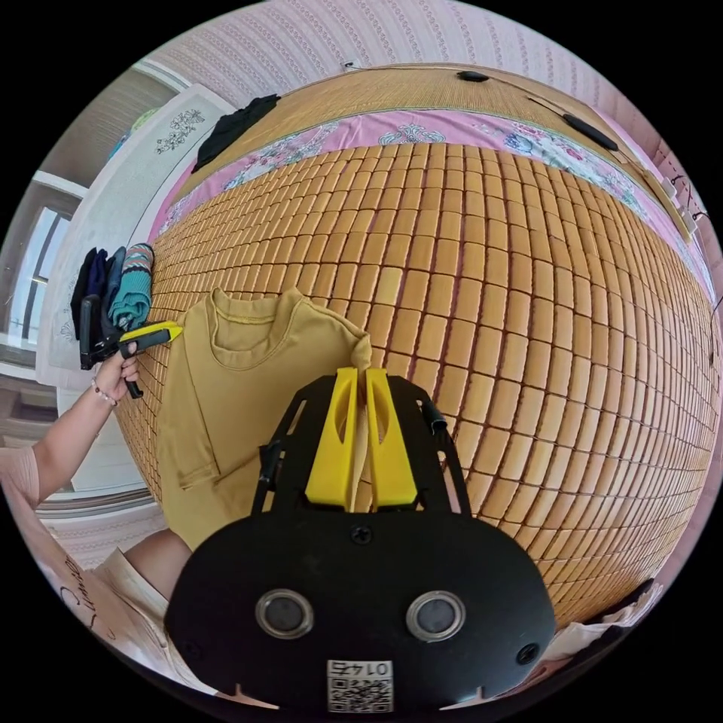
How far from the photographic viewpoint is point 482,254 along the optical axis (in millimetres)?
213

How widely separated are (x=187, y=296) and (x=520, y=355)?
0.686 metres

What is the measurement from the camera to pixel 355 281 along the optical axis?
0.863 ft

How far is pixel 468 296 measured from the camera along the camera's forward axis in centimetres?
21.6

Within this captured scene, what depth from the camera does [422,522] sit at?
46 millimetres

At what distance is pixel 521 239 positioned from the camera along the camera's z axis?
196 mm

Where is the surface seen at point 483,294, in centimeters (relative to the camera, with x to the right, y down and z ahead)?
(13.8, -8.6, 21.1)

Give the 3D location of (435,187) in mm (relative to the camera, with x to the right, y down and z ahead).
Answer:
(111, -277, 238)

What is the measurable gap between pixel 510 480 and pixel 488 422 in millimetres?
76

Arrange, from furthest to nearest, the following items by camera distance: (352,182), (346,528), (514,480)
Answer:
(352,182), (514,480), (346,528)

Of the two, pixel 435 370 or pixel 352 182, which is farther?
pixel 352 182

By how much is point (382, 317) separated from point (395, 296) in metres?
0.030

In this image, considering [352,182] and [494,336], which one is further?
[352,182]

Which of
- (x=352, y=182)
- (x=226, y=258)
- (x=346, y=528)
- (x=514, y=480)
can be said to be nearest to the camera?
(x=346, y=528)

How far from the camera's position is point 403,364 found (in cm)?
23.3

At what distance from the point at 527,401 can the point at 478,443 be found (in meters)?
0.071

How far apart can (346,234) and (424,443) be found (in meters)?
0.307

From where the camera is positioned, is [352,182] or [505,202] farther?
[352,182]

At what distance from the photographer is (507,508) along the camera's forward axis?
0.581ft

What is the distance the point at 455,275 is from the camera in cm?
22.2

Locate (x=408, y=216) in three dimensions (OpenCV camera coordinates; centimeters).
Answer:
(6.4, -21.5, 24.7)

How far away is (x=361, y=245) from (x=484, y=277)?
0.168 metres

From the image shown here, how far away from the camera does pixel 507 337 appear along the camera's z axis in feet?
0.653
